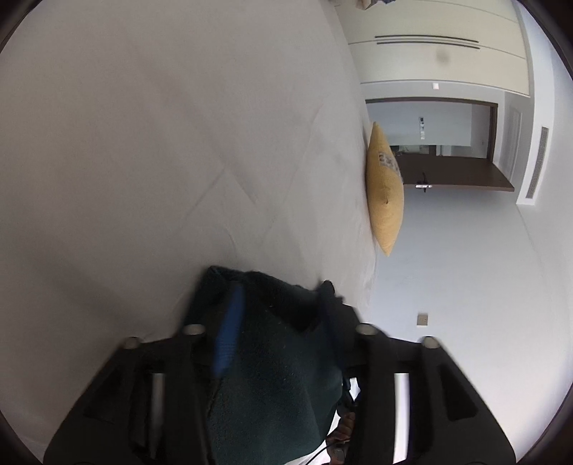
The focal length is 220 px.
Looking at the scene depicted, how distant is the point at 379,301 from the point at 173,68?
1928 millimetres

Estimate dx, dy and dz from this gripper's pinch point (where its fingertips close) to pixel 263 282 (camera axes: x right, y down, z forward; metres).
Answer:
(-0.010, -0.002, 0.019)

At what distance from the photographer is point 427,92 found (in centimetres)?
160.8

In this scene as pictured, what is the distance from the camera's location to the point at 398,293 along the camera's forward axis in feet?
5.331

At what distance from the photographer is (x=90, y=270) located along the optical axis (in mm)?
63

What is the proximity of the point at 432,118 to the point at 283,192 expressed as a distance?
3.347m

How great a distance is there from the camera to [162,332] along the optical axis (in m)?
0.094

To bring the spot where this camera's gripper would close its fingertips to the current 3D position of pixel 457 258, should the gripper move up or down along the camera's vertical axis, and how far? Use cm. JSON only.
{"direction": "down", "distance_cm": 18.2}

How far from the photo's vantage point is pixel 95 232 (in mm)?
65

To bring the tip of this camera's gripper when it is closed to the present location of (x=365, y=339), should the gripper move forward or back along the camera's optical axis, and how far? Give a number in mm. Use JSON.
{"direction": "back", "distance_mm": 60}

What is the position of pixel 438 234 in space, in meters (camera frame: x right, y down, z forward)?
(1.496, 0.009, 1.692)

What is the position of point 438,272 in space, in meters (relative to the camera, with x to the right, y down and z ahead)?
(1.378, 0.336, 1.546)

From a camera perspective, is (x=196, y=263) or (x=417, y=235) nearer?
(x=196, y=263)

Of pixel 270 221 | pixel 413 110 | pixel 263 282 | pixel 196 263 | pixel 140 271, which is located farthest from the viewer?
pixel 413 110

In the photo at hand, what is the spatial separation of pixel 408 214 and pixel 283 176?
6.952 feet

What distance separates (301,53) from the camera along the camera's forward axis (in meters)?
0.238

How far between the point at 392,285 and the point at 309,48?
1.840m

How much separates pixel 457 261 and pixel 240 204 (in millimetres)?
2120

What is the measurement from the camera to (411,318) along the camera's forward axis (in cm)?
147.3

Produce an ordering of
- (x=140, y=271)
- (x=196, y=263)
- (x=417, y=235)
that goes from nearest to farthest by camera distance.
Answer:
(x=140, y=271)
(x=196, y=263)
(x=417, y=235)

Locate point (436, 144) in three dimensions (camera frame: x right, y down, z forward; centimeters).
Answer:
(249.3, -141.0, 265.4)

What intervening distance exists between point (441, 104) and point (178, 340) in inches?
132.69

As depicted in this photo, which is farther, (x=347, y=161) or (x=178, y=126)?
(x=347, y=161)

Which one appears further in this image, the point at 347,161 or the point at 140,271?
the point at 347,161

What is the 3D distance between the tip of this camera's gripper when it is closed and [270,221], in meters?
0.072

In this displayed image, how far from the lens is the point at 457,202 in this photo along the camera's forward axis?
1730 millimetres

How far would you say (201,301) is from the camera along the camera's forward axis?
11.5 centimetres
